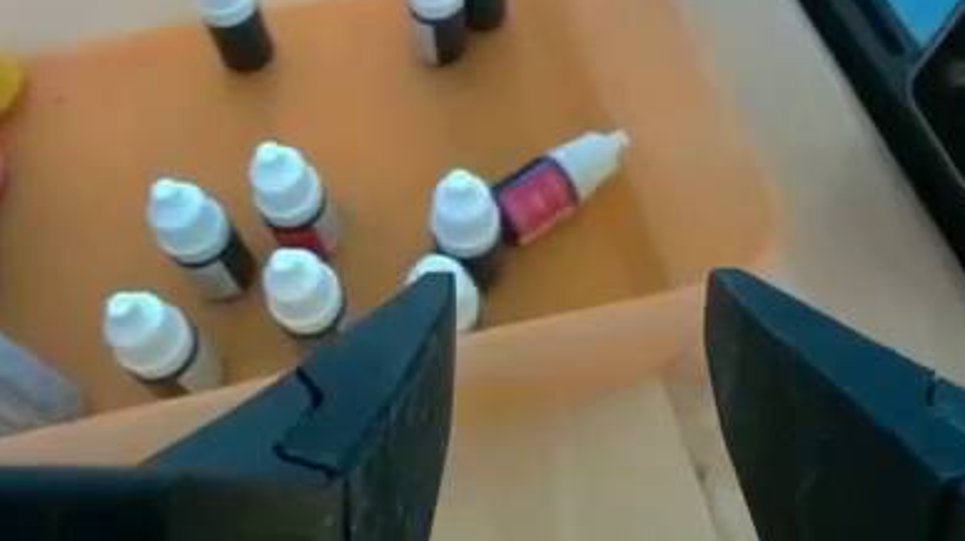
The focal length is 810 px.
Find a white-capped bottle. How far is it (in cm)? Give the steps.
Pixel: (195, 235)
Edges: (172, 261), (225, 215)
Size in pixels = sqrt((225 - 172)^2 + (261 - 215)^2) = 70 px
Real size: about 1.8 cm
Distance from the camera = focal length * real size / size in pixels = 810 * 1.8 / 70 = 20.8 cm
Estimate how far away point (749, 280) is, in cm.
10.1
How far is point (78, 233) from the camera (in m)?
0.252
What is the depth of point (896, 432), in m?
0.063
